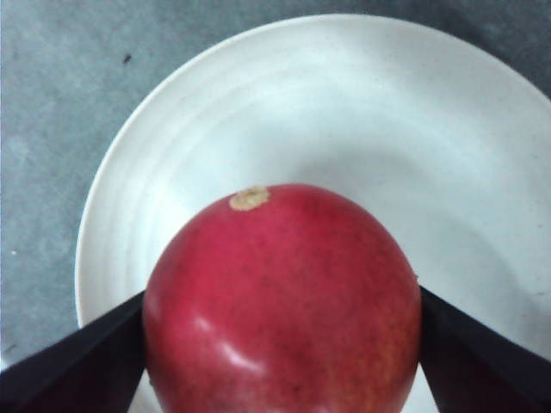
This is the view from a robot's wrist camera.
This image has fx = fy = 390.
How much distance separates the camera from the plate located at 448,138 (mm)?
The plate located at 448,138 sits about 154 mm away.

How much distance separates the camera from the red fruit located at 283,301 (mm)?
The red fruit located at 283,301 sits about 81 mm away.

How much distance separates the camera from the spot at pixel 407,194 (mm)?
The spot at pixel 407,194 sits about 158 mm away.

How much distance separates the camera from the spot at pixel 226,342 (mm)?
The spot at pixel 226,342 sits about 79 mm away.

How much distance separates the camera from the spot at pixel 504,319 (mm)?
The spot at pixel 504,319 sits about 152 mm away.

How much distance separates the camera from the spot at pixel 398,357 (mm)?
The spot at pixel 398,357 sits about 86 mm away.

